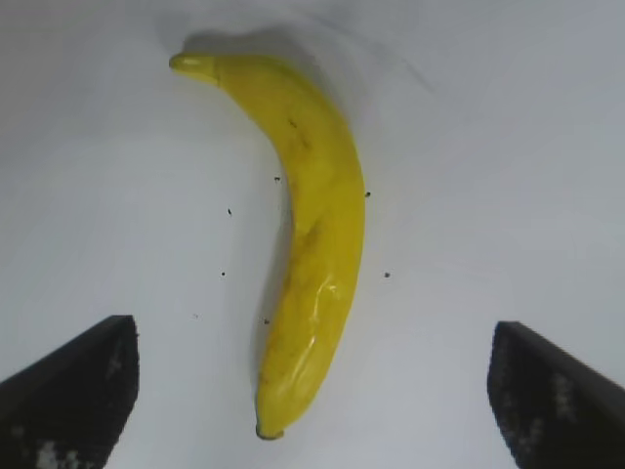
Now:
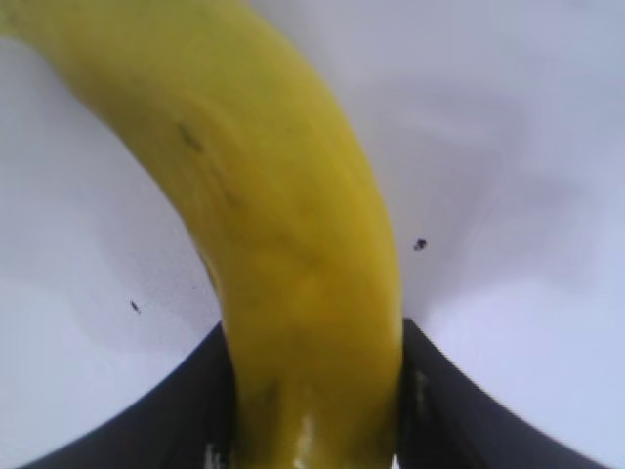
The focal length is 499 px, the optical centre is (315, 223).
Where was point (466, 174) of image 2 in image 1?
[392, 162]
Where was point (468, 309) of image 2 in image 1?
[390, 228]
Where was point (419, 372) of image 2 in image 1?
on the gripper
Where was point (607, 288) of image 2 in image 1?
[455, 224]
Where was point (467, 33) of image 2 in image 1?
[395, 99]
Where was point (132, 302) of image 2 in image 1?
[228, 210]
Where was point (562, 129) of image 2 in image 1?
[435, 146]
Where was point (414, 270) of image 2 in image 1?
[365, 206]
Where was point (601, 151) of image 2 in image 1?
[452, 158]
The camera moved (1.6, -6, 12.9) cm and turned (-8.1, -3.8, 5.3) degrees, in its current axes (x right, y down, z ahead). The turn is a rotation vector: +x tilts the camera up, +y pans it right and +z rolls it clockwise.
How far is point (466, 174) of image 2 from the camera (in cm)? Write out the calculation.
Match in image 1: (392, 162)
Lens distortion: small
Without the rotation = (392, 162) rotated by (8.1, 3.8, -5.3) degrees = (419, 79)
Disparity in y = 79 - 174 = -95 px
Pixels from centre = 79 - 223 = -144 px
Depth = (focal length * move down - pixels from centre * move ahead) / disparity = (499 * (-6) - (-144) * 12.9) / (-95) = (-2994 - (-1857.6)) / (-95) = -1136.4 / (-95) = 12.0 cm
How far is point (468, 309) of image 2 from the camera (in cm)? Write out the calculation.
Match in image 1: (390, 228)
Lens distortion: small
Without the rotation = (390, 228) rotated by (8.1, 3.8, -5.3) degrees = (422, 148)
Disparity in y = 148 - 309 = -161 px
Pixels from centre = 148 - 223 = -75 px
Depth = (focal length * move down - pixels from centre * move ahead) / disparity = (499 * (-6) - (-75) * 12.9) / (-161) = (-2994 - (-967.5)) / (-161) = -2026.5 / (-161) = 12.6 cm
